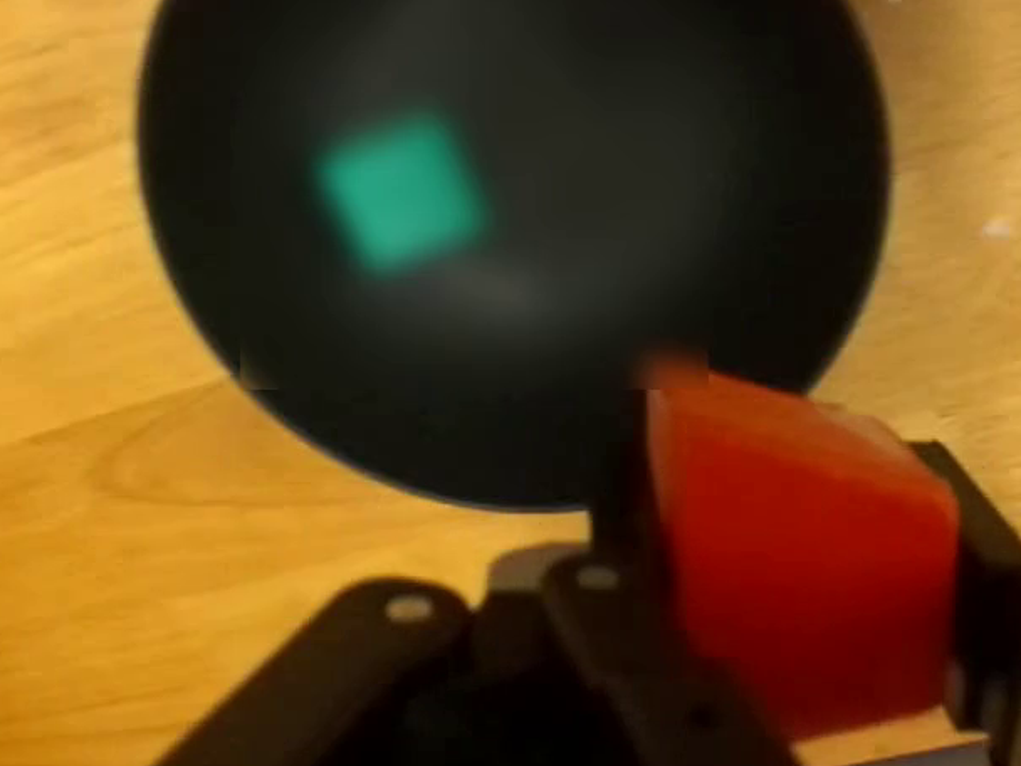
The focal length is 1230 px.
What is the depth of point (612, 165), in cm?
33.4
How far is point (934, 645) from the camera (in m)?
0.138
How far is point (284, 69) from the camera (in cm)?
30.6
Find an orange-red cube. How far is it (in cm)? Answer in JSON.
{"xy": [823, 578], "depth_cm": 13.4}
